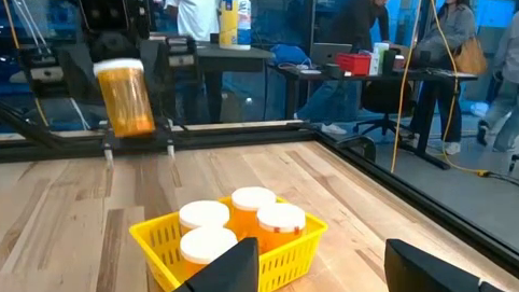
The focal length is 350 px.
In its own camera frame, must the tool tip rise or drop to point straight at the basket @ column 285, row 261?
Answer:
down
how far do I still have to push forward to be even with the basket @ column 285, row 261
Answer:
17.8 centimetres
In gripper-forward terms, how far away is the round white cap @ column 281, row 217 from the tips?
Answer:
19.7 centimetres
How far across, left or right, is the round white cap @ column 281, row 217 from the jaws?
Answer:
left: 2.2 centimetres
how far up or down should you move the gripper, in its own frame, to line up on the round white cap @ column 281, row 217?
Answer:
down: 7.9 centimetres
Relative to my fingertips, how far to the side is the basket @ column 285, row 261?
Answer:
left: 1.8 centimetres
